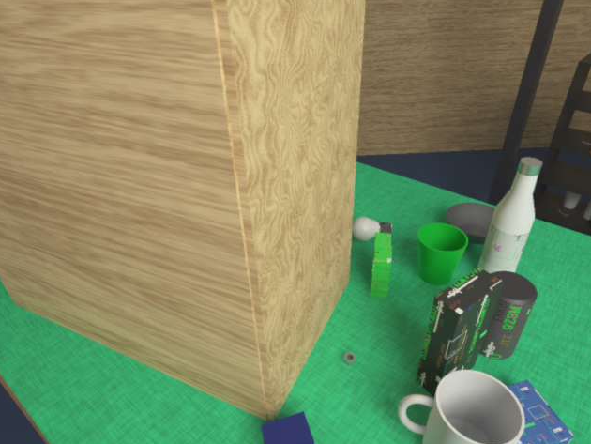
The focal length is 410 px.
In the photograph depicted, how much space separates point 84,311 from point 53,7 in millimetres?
436

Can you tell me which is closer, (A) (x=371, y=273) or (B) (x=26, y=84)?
(B) (x=26, y=84)

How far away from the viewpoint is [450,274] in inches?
28.51

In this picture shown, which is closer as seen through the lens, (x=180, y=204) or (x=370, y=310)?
(x=180, y=204)

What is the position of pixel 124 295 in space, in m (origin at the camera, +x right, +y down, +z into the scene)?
(-0.220, 0.094, 0.530)

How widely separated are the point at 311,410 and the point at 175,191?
14.05 inches

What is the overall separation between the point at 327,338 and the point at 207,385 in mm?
196

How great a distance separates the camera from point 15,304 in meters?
0.733

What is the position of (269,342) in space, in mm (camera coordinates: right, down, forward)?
(-29, 135, 463)

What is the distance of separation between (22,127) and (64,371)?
377 mm

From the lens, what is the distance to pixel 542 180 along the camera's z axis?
204.7cm

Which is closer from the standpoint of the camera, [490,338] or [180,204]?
[180,204]

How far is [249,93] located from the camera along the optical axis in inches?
12.14

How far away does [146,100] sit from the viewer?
0.331m

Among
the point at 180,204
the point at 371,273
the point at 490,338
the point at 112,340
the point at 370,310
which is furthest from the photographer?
the point at 371,273

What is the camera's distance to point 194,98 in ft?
1.011

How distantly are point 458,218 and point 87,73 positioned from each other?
758 mm

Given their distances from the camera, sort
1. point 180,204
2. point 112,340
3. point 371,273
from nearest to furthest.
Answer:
point 180,204, point 112,340, point 371,273

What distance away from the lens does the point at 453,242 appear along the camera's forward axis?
742 millimetres

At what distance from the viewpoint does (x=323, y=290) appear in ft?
2.010

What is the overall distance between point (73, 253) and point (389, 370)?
462mm

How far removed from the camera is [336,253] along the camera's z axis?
63.2 centimetres

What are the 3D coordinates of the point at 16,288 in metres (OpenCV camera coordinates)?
(-0.466, 0.111, 0.689)
